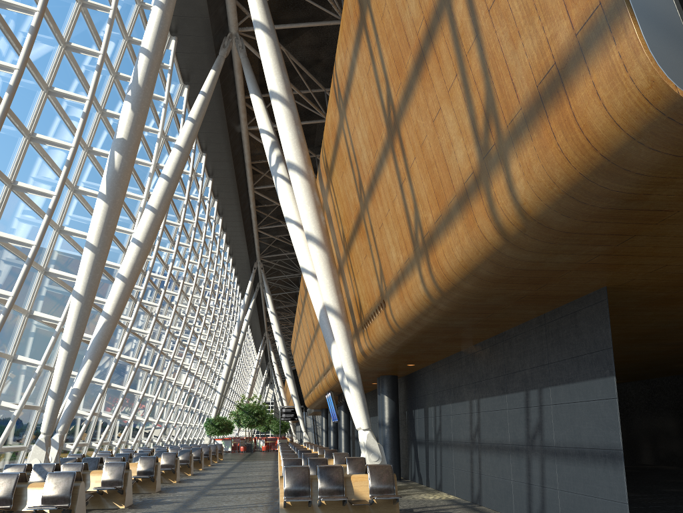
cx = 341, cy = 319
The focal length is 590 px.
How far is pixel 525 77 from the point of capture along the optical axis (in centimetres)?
441

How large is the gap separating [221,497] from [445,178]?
9.53m

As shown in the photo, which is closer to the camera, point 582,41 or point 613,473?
point 582,41

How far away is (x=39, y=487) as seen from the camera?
8.80m

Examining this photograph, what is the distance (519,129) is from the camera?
467cm

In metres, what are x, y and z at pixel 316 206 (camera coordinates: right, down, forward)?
(-0.58, -2.65, 13.64)

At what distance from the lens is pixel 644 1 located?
3.28 m

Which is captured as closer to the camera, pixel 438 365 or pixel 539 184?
pixel 539 184

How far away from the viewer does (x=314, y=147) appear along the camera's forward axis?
33.3 metres

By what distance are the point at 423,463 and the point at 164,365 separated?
1927 centimetres

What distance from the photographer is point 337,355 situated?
613 inches

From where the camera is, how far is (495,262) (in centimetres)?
613

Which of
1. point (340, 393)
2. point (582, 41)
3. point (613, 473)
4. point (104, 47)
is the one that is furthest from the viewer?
point (340, 393)

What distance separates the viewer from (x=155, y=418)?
32.1 m

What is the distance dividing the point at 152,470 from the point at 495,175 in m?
12.1

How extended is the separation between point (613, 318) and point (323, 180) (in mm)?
7384

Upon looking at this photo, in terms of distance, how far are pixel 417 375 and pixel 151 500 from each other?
7.46m

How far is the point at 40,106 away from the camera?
12445 millimetres

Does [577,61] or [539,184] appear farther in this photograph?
[539,184]

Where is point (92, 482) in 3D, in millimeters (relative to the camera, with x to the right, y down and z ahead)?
(-4927, 3203, 11631)

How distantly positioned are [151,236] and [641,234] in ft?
45.6

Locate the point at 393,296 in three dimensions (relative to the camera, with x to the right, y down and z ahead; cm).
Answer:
(88, -41, 986)

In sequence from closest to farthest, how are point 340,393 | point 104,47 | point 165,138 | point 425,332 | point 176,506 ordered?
point 425,332 < point 176,506 < point 104,47 < point 165,138 < point 340,393
